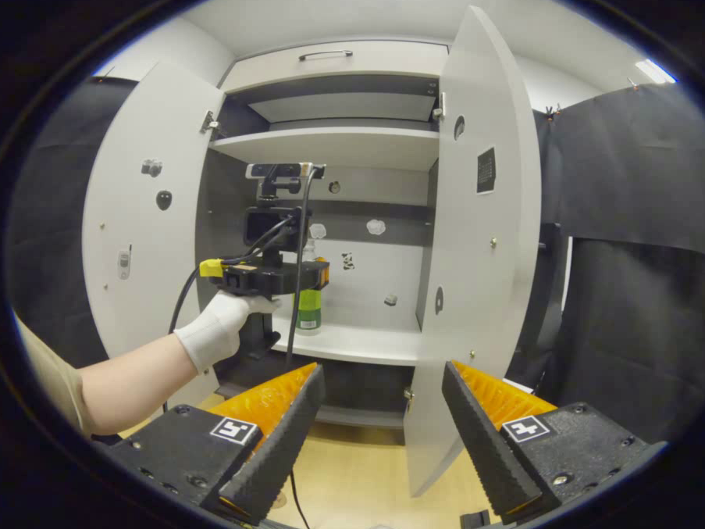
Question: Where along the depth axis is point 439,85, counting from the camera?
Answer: Looks like 34.4 cm.

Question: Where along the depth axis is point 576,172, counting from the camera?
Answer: Looks like 61.9 cm.

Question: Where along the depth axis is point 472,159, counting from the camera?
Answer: Looks like 20.7 cm.

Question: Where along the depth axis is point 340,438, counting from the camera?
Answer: Looks like 50.7 cm.

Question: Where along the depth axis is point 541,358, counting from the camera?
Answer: Looks like 85.3 cm.

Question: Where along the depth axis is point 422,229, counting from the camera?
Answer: Looks like 65.8 cm.

